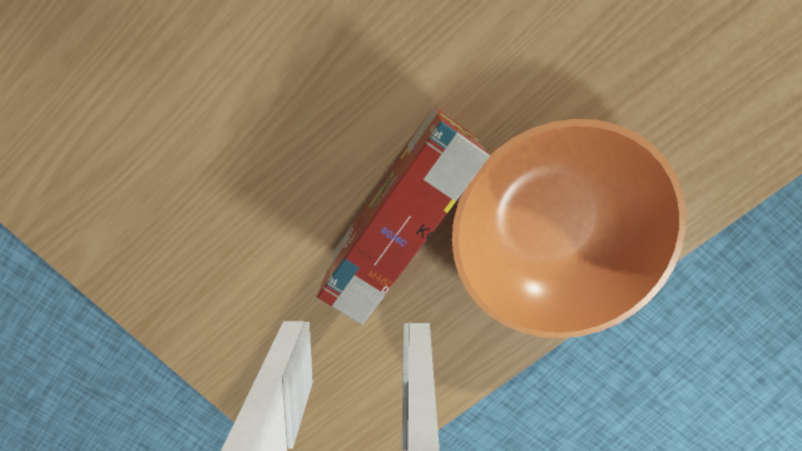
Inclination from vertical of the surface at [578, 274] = 55 deg
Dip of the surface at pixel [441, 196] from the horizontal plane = 0 deg
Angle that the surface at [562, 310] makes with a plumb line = 34 deg
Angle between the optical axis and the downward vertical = 18 deg
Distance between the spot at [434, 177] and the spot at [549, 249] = 10 cm
